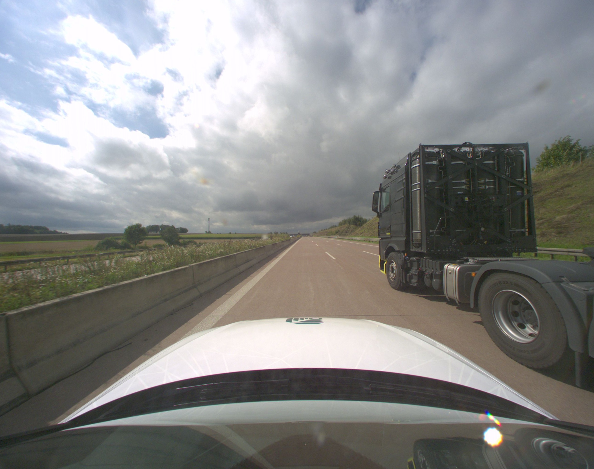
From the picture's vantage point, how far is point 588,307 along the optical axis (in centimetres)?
196

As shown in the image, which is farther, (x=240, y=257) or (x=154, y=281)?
(x=240, y=257)

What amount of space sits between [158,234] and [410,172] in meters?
78.2

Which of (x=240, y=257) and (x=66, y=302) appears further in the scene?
(x=240, y=257)

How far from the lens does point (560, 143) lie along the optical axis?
12.6ft

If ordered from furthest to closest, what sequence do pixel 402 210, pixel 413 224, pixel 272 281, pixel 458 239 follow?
1. pixel 272 281
2. pixel 402 210
3. pixel 413 224
4. pixel 458 239

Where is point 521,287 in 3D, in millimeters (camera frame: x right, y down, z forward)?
(2661, 640, 2678)

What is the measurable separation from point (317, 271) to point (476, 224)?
619cm

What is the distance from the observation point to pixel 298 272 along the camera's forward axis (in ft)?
29.7

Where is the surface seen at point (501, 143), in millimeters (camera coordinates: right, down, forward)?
(3434, -1520, 3818)

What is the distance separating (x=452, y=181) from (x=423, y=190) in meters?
0.88

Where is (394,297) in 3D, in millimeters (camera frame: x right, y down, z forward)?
(2239, 1524, 5331)

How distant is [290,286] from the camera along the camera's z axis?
6584mm

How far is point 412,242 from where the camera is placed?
5.03m

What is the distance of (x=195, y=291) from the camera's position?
18.3 feet

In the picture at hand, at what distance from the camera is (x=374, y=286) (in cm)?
656

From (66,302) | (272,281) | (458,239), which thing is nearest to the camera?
(66,302)

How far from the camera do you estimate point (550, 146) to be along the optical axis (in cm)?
386

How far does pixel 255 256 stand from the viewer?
500 inches

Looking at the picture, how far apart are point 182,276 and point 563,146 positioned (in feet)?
25.8

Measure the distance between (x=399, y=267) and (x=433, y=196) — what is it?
84.3 inches

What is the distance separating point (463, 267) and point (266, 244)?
13.9 m

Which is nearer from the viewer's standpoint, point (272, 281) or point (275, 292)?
point (275, 292)
